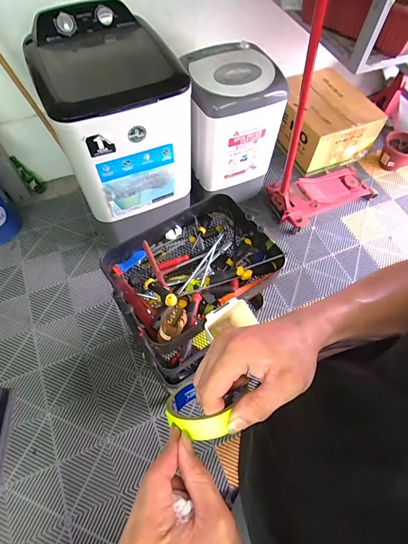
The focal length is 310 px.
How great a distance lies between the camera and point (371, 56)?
992 millimetres

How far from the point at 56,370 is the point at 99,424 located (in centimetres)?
31.6

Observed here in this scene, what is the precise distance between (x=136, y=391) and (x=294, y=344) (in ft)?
4.118

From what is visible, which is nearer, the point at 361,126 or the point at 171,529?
the point at 171,529

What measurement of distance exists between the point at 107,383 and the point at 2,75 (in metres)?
1.437

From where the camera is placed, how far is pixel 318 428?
0.284 m

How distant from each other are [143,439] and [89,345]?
1.580 ft

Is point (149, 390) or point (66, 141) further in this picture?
point (149, 390)

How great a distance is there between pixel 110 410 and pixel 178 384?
14.34 inches

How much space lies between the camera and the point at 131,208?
1.419 meters

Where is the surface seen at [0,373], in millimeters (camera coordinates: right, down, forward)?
(-902, 450, 1390)

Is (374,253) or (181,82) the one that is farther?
(374,253)

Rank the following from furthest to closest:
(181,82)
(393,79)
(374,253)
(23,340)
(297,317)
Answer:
(393,79) → (374,253) → (23,340) → (181,82) → (297,317)

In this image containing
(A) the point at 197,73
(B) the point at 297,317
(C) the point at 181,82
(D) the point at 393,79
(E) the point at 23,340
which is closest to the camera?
(B) the point at 297,317

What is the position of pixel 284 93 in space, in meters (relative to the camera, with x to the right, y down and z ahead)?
(0.346, -0.770, 1.356)

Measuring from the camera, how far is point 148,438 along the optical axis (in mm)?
1304

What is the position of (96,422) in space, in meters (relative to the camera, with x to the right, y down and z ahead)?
(-0.450, 0.631, 1.314)

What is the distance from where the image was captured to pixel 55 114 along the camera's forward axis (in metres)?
0.993

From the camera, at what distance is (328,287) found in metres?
1.665

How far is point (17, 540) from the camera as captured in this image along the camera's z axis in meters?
1.139

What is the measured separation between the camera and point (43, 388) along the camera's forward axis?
1374mm

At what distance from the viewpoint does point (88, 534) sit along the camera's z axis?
1136mm

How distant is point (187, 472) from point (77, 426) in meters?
1.276
